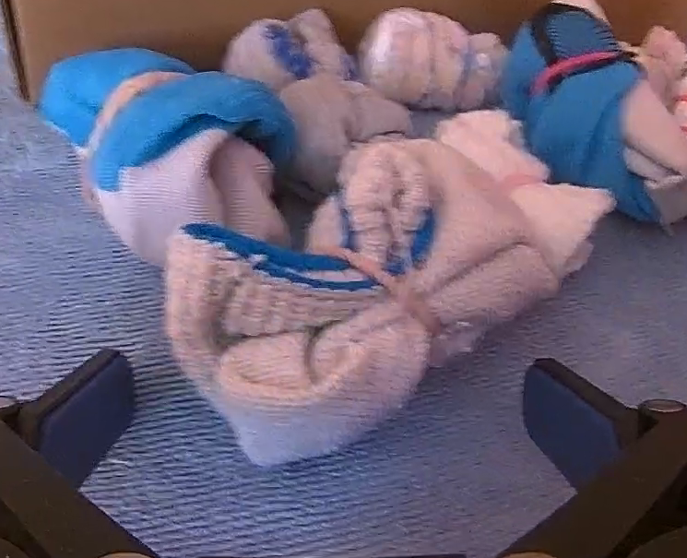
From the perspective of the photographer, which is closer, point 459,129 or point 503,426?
point 503,426

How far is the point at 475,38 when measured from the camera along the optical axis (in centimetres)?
24.7

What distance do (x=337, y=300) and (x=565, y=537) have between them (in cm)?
7.9

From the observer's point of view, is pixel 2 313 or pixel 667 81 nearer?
pixel 2 313

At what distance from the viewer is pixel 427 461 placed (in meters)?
0.16

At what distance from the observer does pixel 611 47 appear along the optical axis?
215 mm

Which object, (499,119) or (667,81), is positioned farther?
(667,81)

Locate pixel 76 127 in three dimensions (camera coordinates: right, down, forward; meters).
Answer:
(-0.078, -0.043, 0.190)

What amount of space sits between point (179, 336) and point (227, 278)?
0.01 metres

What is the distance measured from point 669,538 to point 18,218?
191 mm

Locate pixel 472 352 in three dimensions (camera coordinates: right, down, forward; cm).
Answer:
(3.4, 2.0, 18.3)

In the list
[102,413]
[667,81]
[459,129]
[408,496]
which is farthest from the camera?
[667,81]

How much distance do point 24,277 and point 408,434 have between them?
0.11m

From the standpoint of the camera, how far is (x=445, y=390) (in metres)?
0.17

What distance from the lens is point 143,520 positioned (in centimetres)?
14.1

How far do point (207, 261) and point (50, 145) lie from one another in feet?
0.39

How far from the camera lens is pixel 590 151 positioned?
0.20 m

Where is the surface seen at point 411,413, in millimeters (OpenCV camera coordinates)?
(17, 33, 169)

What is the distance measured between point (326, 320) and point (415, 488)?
0.05 meters

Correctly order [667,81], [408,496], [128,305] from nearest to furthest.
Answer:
1. [408,496]
2. [128,305]
3. [667,81]

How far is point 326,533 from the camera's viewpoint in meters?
0.15

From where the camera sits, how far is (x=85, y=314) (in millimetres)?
175

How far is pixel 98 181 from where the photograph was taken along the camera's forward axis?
16.2cm
